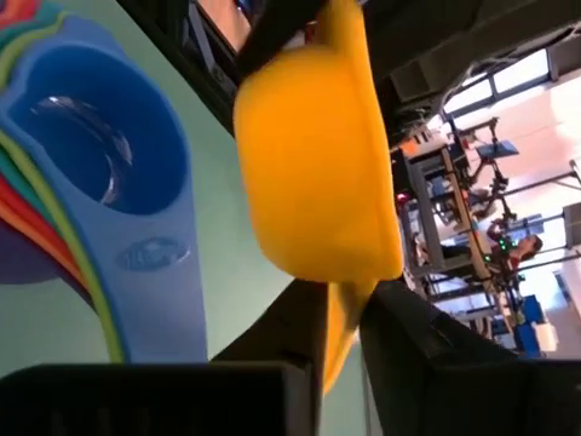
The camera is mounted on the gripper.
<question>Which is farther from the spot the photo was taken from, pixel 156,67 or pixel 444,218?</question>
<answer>pixel 444,218</answer>
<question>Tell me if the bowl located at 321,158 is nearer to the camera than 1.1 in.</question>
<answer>no</answer>
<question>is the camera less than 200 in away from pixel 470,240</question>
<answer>yes</answer>
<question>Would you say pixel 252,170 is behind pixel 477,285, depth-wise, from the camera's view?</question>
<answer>no</answer>
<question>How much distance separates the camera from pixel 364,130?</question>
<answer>2.6 in</answer>
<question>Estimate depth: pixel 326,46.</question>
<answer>2.6 in</answer>
